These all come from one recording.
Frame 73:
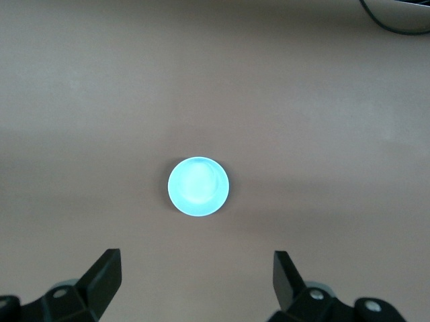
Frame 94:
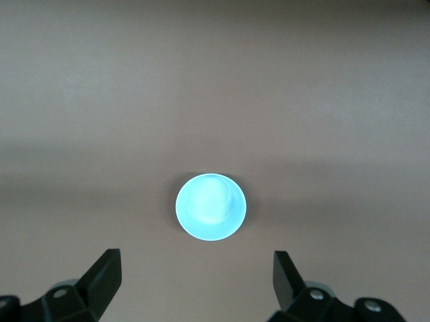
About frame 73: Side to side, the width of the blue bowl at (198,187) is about 12.4 cm.
